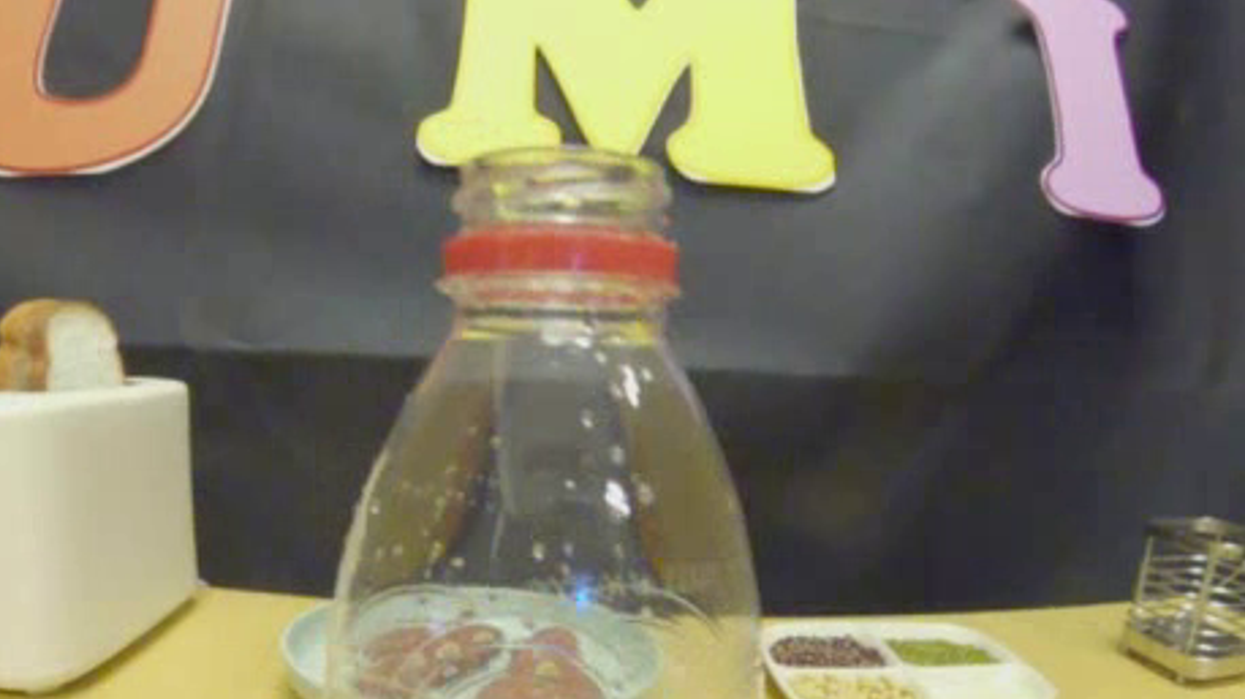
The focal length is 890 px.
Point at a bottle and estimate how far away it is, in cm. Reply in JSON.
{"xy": [545, 605], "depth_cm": 10.5}
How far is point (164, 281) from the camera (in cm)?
64.8
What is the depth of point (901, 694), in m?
0.421
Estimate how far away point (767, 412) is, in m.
0.681
